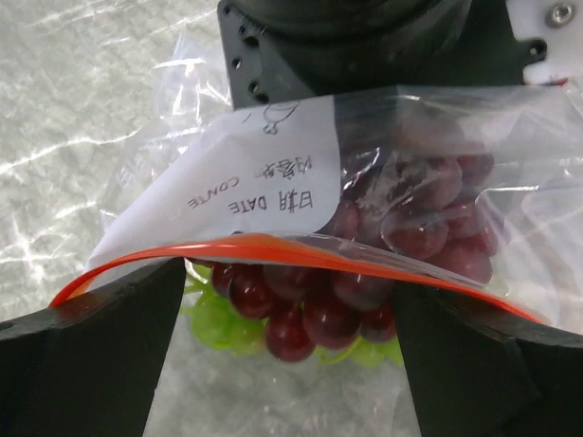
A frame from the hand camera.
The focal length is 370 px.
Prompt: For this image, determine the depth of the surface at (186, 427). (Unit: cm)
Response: 20.1 centimeters.

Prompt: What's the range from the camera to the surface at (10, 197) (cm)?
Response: 23.9 centimeters.

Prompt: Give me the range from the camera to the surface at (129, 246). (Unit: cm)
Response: 11.6 centimeters.

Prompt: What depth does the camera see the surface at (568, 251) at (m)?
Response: 0.191 meters.

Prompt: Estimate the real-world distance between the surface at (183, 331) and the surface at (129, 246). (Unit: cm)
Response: 10.9 centimeters.

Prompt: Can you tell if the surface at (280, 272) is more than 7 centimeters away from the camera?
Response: Yep.

